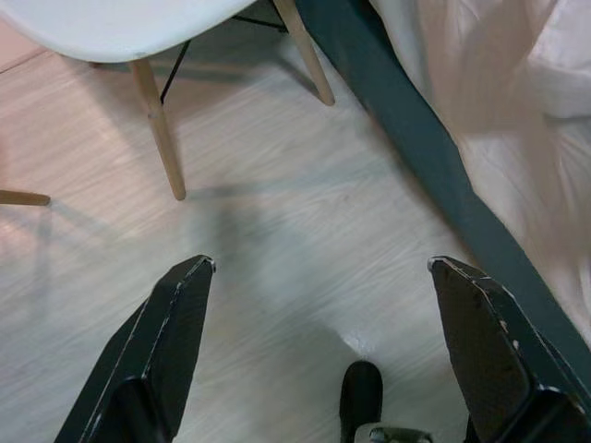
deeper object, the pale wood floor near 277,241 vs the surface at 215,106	the surface at 215,106
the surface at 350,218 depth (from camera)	27.9 inches
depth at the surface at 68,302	26.8 inches
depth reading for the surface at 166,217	28.7 inches
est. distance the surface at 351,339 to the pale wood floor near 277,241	8.5 inches
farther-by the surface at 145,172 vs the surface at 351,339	4.9 inches
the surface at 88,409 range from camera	2.4 inches
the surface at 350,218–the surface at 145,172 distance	16.7 inches
